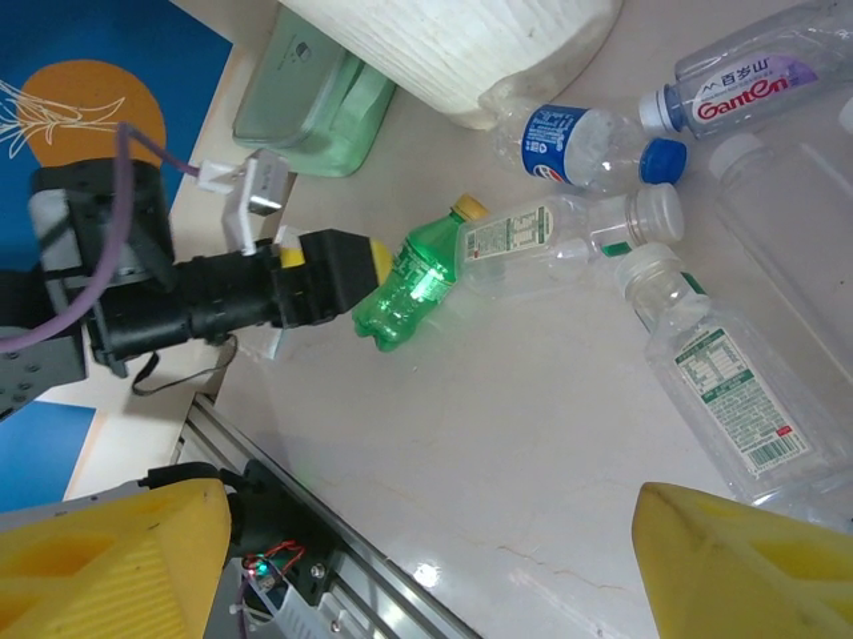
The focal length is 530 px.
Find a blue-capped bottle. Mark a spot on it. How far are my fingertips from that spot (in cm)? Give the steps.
Where the fingertips would meet: at (431, 506), depth ≈ 9.4 cm
Blue-capped bottle: at (593, 149), depth ≈ 37.5 cm
Forward = object depth − fingertip depth = 37.5 − 9.4 = 28.1 cm
Right of the fingertips ≈ 12.1 cm
Down from the fingertips ≈ -15.6 cm
Total distance = √(forward² + right² + down²) = √(28.1² + 12.1² + (-15.6)²) = 34.3 cm
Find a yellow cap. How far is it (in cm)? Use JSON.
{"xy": [467, 205], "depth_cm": 45.3}
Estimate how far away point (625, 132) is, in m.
0.367
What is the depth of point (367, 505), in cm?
49.3
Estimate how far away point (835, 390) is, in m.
0.279
